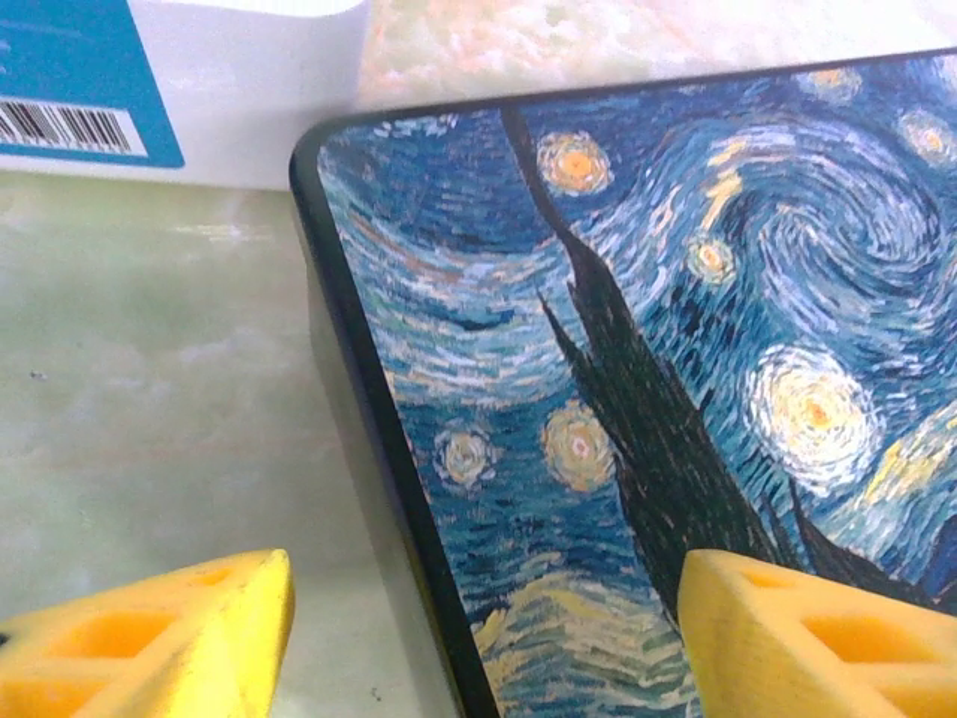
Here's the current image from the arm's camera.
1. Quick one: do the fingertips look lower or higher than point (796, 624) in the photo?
In the photo, the fingertips appear higher than point (796, 624).
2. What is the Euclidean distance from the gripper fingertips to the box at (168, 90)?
About 14.0 centimeters straight-line.
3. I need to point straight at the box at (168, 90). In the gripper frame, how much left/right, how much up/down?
It's 8.3 centimeters to the left and 6.0 centimeters up in the gripper's frame.
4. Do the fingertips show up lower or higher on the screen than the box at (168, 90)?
The fingertips are lower in the camera image.
